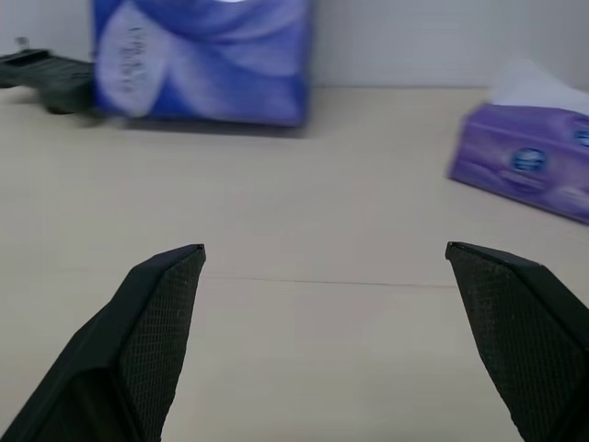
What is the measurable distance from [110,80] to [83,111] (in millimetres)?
71

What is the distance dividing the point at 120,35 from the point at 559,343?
1.491 feet

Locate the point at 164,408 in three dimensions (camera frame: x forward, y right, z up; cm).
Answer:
(7.2, -2.6, -3.7)

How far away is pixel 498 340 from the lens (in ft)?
0.26

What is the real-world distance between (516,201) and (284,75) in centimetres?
24.9

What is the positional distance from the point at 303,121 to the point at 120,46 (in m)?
0.21

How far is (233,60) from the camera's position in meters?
0.38

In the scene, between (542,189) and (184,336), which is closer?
(184,336)

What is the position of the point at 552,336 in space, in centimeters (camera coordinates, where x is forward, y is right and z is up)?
(6.4, 4.6, -2.0)

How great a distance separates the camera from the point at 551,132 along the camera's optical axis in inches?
11.17

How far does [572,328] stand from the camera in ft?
0.20

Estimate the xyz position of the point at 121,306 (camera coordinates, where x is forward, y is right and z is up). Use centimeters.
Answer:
(6.6, -3.1, -1.5)

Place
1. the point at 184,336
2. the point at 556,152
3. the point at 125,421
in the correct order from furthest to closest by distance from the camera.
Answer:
the point at 556,152 → the point at 184,336 → the point at 125,421

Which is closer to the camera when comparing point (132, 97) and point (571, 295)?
point (571, 295)

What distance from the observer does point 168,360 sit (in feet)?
0.25

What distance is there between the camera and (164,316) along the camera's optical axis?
7.3 cm

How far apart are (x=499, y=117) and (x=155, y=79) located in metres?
0.34

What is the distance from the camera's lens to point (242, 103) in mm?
386

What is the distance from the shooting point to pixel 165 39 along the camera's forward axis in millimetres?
380

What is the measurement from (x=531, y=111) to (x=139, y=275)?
0.34 meters

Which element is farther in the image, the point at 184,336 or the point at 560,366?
the point at 184,336

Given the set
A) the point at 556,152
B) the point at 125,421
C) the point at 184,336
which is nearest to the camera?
the point at 125,421

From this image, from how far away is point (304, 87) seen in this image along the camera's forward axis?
0.39 metres
